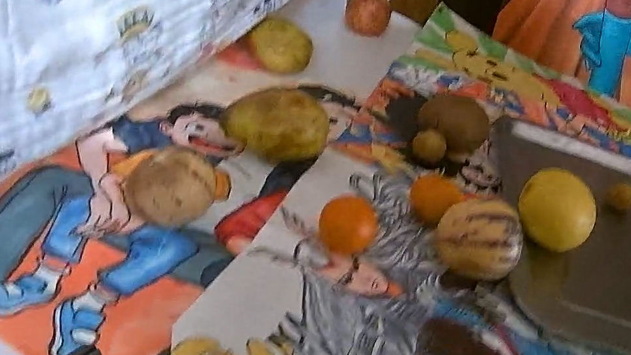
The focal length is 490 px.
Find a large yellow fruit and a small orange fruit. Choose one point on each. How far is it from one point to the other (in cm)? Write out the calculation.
Large yellow fruit: pixel (555, 205), depth ~ 28.1 cm
Small orange fruit: pixel (348, 225), depth ~ 26.6 cm
Gap in the image plane ~ 15.0 cm
Depth gap = 28.1 - 26.6 = 1.5 cm
Total distance = sqrt(gap in the image plane**2 + depth gap**2) = sqrt(15.0**2 + 1.5**2) = 15.1 cm
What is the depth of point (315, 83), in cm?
46.9
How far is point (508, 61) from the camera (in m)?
0.64
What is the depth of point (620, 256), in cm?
30.8
